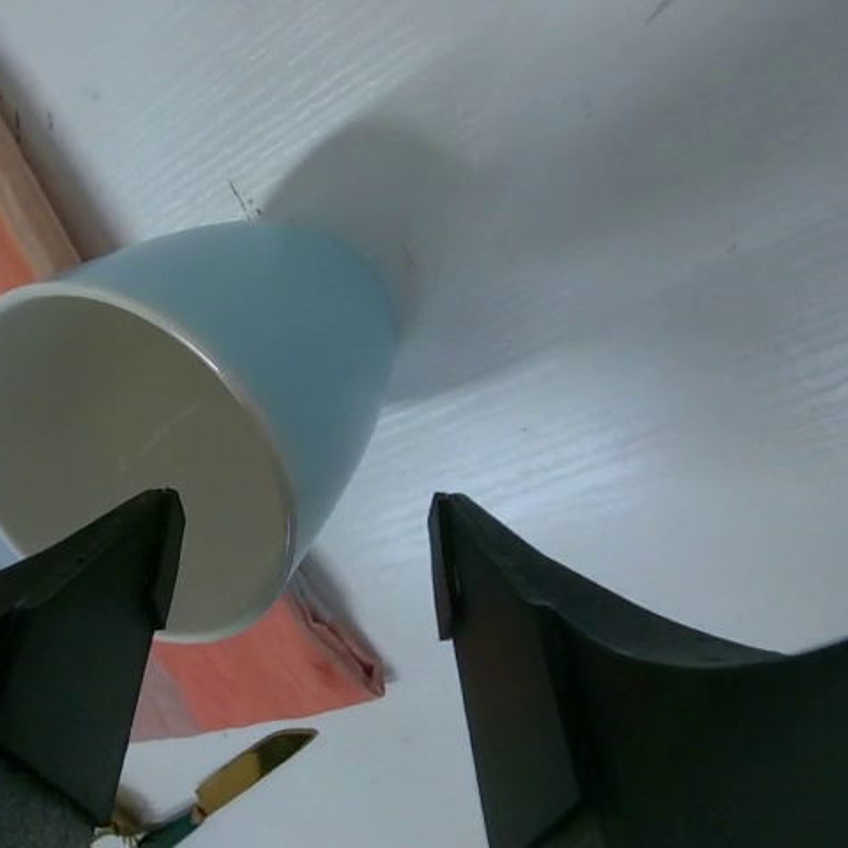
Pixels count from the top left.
1. My fingers vs the mug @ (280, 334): how far apart, left to right, in cm?
0.4 centimetres to the left
2. How far does the arm still need to advance before the fingertips are even with the mug, in cm?
1.7 centimetres
